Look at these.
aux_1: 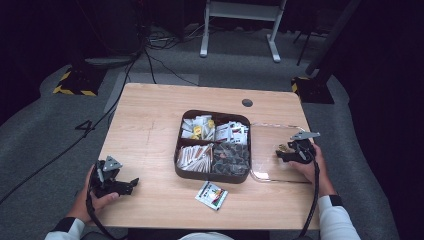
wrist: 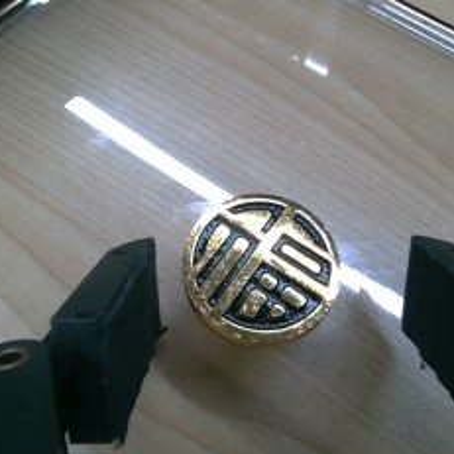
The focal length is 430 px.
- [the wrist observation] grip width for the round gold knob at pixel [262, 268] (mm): 40
